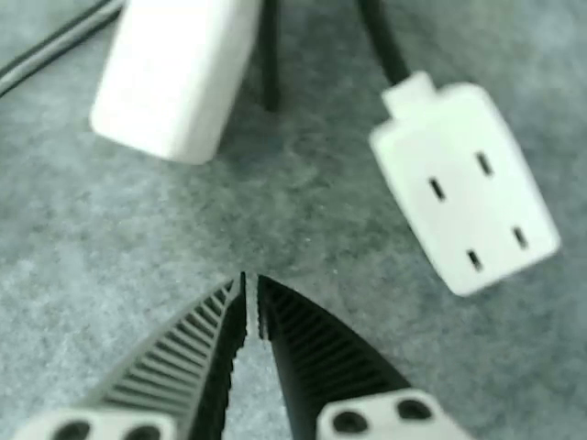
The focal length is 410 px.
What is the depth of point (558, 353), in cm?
13.3
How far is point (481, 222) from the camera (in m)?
0.102
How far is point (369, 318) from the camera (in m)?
0.131
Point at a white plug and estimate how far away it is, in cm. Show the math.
Position in the image: (455, 169)
Edge pixels: (408, 80), (510, 274)
Size in the image = √((510 − 408)² + (274 − 80)²) = 219 px
Actual size ≈ 5.5 cm
Distance from the camera = focal length × actual size / size in the image = 410 × 5.5 / 219 = 10.3 cm
